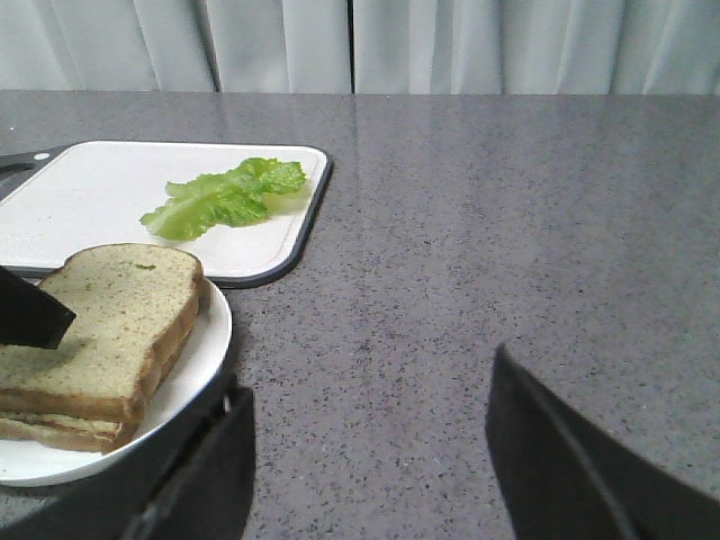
If you stood opposite the camera facing the lens, which side is the lettuce on, right or left?
=> Right
Turn this picture through a full turn: is the lettuce then on the left or right of it?
=> Left
